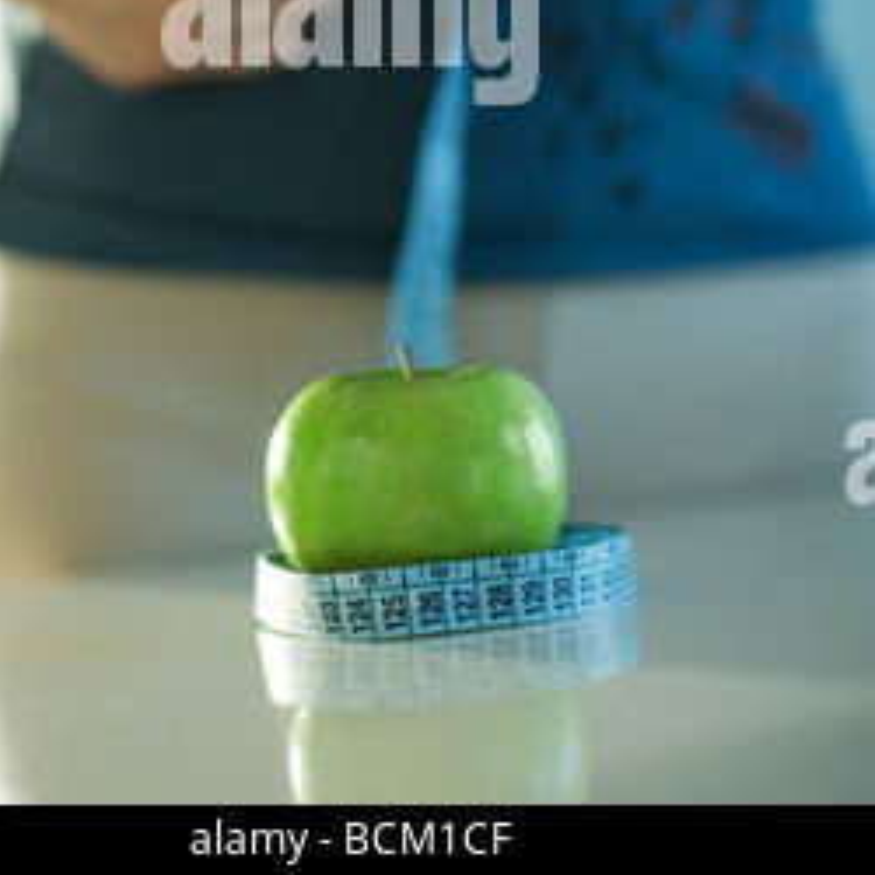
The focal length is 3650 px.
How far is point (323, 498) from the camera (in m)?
0.941
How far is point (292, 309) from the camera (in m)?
1.166
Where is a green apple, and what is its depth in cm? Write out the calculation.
Location: (414, 470)
Edges: (267, 484), (561, 453)
Apparent span = √((561 − 267)² + (484 − 453)²) = 296 px
True span ≈ 7.6 cm
Distance from the camera = focal length × true span ÷ apparent span = 3650 × 7.6 ÷ 296 = 93.7 cm
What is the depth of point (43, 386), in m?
1.163
